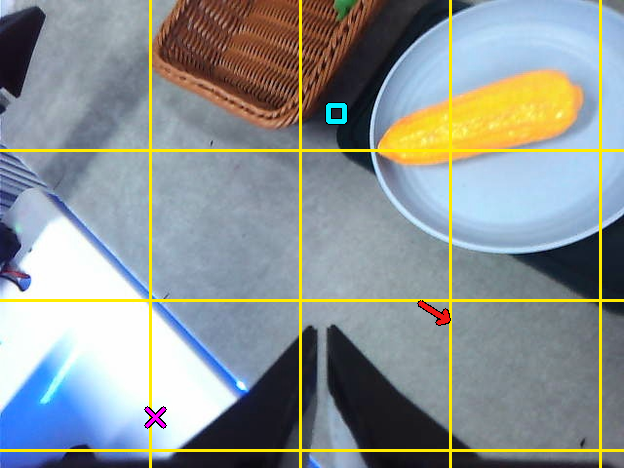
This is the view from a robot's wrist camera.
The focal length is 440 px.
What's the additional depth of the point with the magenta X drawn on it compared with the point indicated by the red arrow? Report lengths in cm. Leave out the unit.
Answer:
6.2
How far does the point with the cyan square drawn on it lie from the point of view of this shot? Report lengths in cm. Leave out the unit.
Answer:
40.5
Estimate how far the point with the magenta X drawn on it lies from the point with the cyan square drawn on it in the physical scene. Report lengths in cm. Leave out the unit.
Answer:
31.3
